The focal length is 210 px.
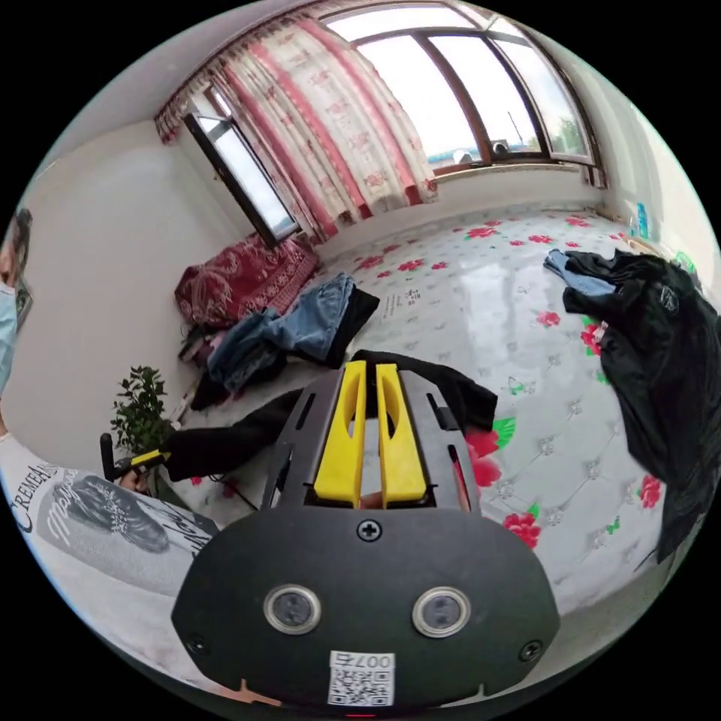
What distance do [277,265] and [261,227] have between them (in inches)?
13.59

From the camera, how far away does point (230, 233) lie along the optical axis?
5.437ft

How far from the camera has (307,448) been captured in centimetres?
7.1

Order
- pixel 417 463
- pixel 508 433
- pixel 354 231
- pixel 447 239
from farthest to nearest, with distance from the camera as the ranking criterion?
pixel 354 231
pixel 447 239
pixel 508 433
pixel 417 463

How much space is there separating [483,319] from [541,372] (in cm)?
27.5

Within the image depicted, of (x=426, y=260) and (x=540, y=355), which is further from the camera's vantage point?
(x=426, y=260)

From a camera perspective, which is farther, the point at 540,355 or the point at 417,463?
the point at 540,355

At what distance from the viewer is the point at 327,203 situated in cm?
142.8

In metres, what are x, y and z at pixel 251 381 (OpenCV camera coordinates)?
(-0.519, 0.061, 0.910)

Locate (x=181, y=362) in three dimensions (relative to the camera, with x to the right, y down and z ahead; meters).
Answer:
(-1.343, -0.042, 1.220)

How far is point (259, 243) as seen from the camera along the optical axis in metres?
1.42

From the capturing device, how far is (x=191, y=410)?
1146mm

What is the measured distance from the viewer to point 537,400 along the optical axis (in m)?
0.39

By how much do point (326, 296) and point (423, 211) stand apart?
1336 mm

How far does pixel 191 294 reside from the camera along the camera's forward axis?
3.833 feet

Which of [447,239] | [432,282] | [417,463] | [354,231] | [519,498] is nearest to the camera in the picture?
[417,463]

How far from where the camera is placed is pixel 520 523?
25.4cm

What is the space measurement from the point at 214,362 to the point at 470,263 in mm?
1293

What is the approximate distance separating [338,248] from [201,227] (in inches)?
53.99

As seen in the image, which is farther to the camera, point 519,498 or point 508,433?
point 508,433

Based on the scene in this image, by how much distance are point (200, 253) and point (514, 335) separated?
7.505ft

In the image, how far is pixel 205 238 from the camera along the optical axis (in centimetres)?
141.7

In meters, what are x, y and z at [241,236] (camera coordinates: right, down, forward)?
(-1.294, -1.399, 1.776)
